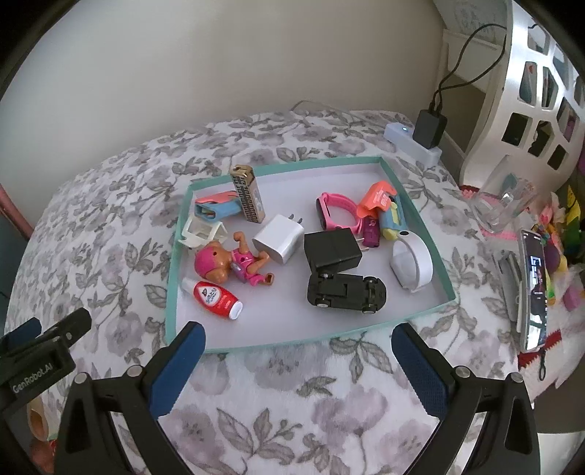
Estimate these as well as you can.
Who is nearer to the camera, pixel (319, 295) or pixel (181, 79)?
Pixel (319, 295)

Identify whichever of pixel (234, 349) and pixel (461, 188) lies farther from the camera.
Pixel (461, 188)

Looking at this photo, what's the depth of pixel (361, 280)?
About 20.5 cm

If I drew a straight line from pixel (234, 349) to pixel (361, 280), how long would it be?
About 13.3 cm

Looking at this photo, what's the depth of pixel (288, 237)?
About 23.0 cm

